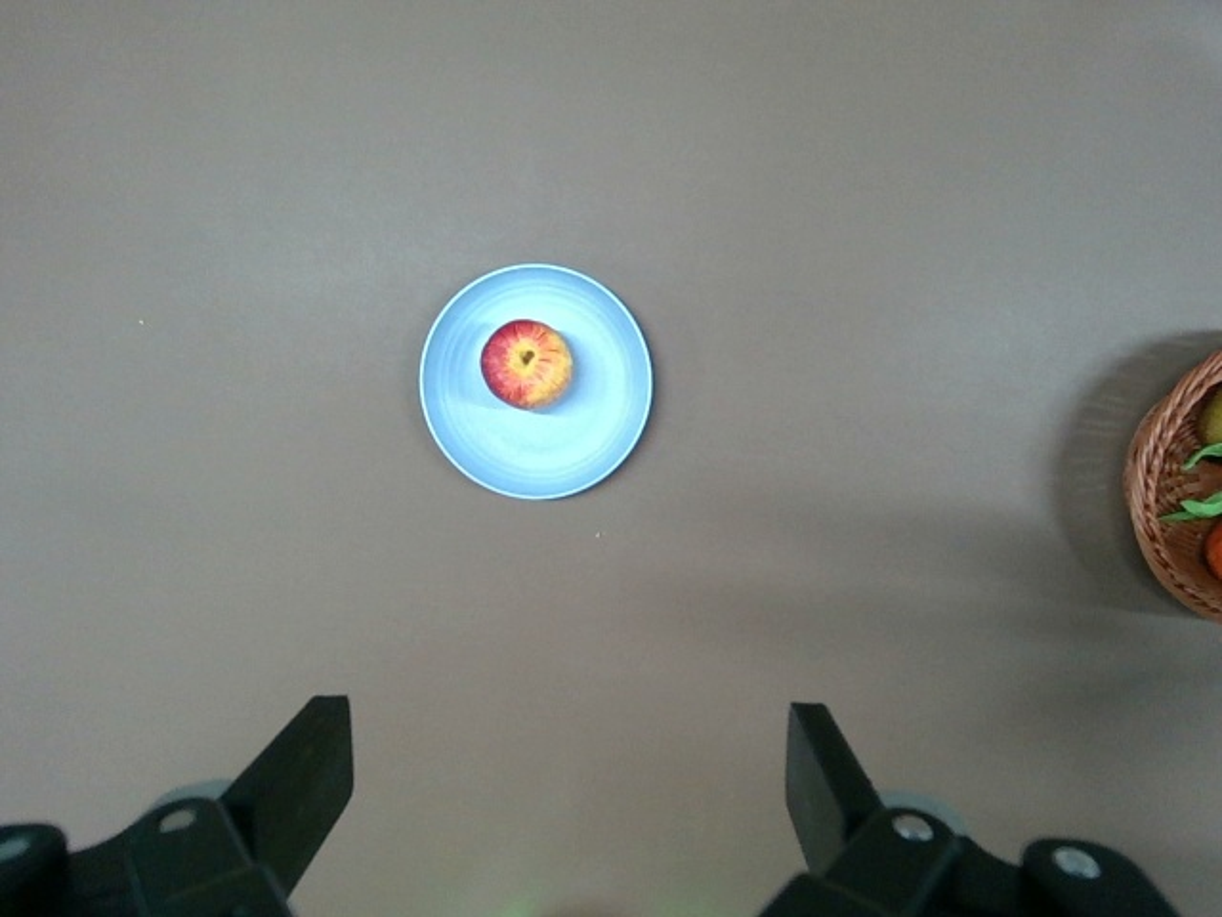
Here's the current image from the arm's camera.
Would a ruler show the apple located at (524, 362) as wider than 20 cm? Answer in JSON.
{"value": false}

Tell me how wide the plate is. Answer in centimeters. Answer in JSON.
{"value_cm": 19.9}

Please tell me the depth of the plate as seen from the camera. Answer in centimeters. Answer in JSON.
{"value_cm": 64.9}

